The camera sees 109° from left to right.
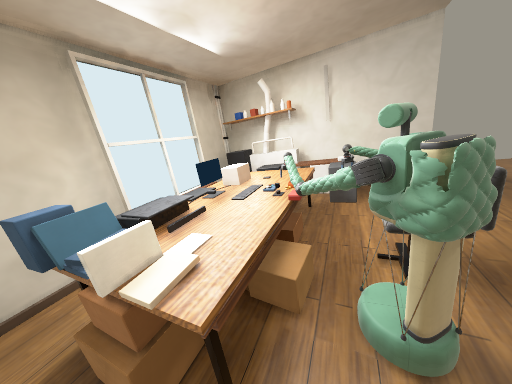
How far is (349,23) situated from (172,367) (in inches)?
187.34

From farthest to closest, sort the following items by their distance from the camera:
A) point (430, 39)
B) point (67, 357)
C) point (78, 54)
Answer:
point (430, 39)
point (78, 54)
point (67, 357)

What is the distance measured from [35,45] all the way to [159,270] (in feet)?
10.090

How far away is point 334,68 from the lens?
3.858 m

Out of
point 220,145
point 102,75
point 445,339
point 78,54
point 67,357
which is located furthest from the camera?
point 220,145

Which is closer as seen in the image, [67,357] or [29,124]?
[67,357]

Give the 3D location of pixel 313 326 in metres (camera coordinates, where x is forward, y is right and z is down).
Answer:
(1.420, 0.448, 1.048)

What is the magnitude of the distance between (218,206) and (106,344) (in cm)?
137.3

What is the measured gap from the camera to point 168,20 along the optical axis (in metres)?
2.241

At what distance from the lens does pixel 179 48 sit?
9.491 feet

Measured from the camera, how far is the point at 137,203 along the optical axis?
3.001 meters

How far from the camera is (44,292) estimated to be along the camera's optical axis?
2119 millimetres

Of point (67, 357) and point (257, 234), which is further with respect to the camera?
point (67, 357)

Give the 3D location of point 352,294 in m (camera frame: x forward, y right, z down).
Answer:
(1.630, 0.863, 0.917)

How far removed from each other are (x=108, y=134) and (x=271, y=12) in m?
2.816

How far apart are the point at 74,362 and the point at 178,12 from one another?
3.567 m

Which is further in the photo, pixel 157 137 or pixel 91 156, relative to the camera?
pixel 157 137

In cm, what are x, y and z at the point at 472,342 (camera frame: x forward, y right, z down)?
(116.9, 138.9, 96.5)

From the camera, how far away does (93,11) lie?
6.326 feet

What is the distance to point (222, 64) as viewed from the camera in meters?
3.736

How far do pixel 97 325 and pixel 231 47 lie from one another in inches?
154.25

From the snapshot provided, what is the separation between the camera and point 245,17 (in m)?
2.420

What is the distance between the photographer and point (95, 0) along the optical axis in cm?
180.3
